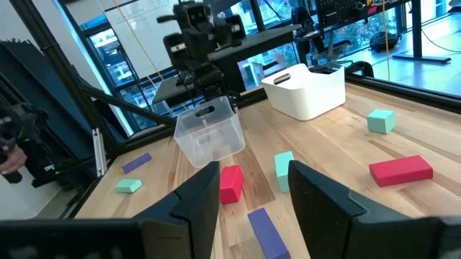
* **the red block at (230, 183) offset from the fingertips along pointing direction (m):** 0.217
